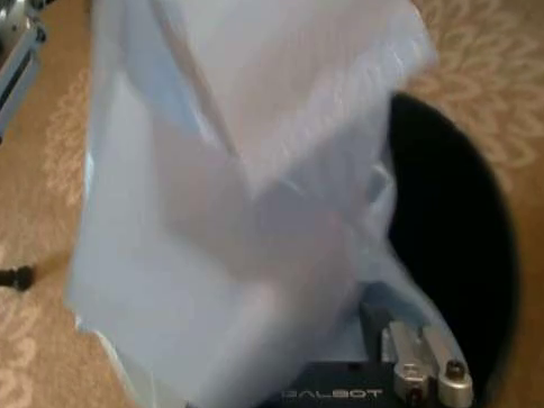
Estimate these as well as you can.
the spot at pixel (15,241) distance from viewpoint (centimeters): 69.2
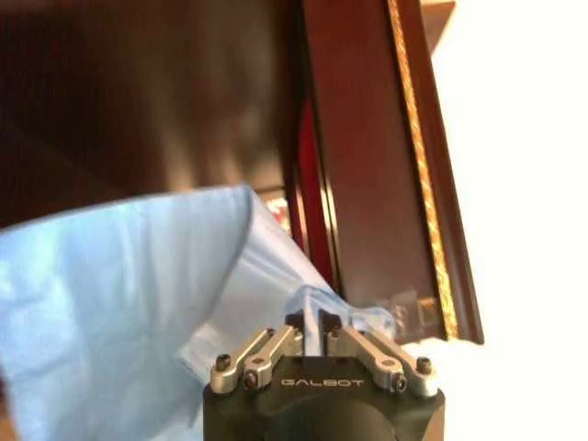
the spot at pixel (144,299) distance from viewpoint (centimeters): 35.4
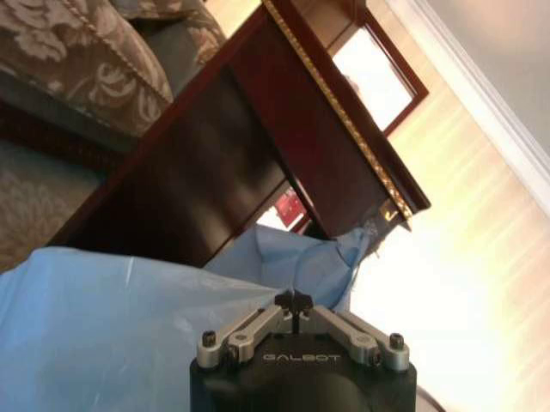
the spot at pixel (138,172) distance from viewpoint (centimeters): 61.1
